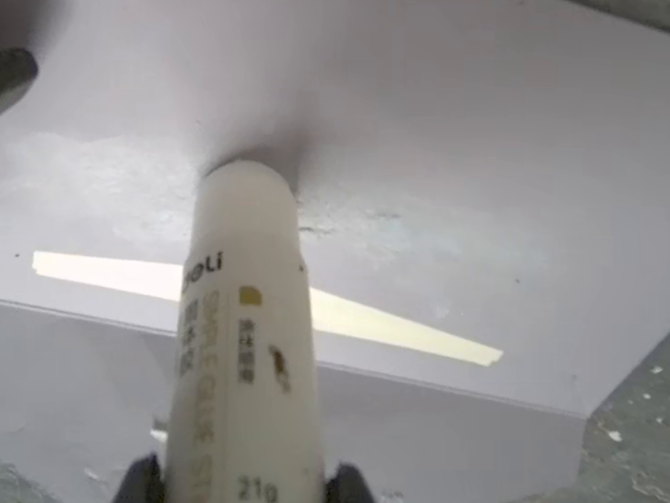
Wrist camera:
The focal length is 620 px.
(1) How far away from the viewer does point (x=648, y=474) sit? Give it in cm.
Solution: 24.2 centimetres
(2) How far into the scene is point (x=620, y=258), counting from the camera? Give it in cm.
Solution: 16.8 centimetres
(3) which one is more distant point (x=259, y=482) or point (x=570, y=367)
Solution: point (x=570, y=367)
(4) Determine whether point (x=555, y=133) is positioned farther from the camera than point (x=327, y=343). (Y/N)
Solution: N
